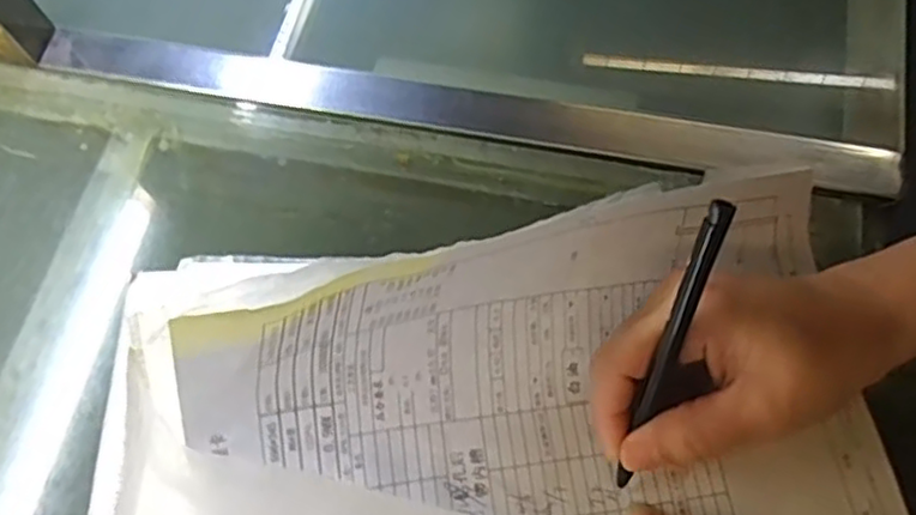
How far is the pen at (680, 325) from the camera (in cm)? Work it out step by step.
Edges: (733, 203), (622, 488)
True size across the view: about 11.8 cm
Apparent size = sqrt((733 - 622)^2 + (488 - 203)^2) = 306 px
Focal length: about 770 px
Distance from the camera = focal length * true size / apparent size = 770 * 11.8 / 306 = 29.7 cm
